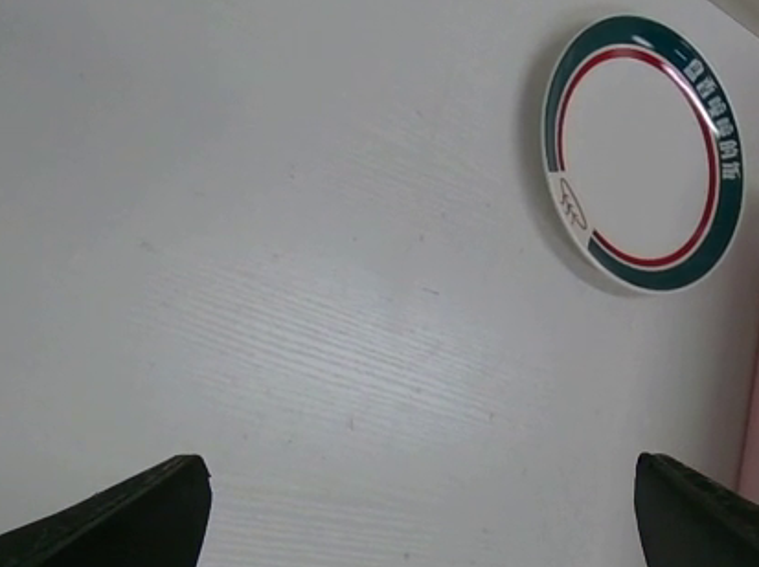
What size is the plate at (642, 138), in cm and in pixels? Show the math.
True span ~ 17.6 cm
Opposite edges: (643, 19), (643, 290)
Span in pixels = 290 - 19 = 271 px
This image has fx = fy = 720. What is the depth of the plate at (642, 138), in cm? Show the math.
Depth = focal length * true span / span in pixels = 720 * 17.6 / 271 = 46.8 cm
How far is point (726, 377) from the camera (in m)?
0.523
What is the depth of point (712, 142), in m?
0.500
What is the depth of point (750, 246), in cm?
53.5
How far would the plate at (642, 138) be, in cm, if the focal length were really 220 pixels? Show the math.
Depth = focal length * true span / span in pixels = 220 * 17.6 / 271 = 14.3 cm
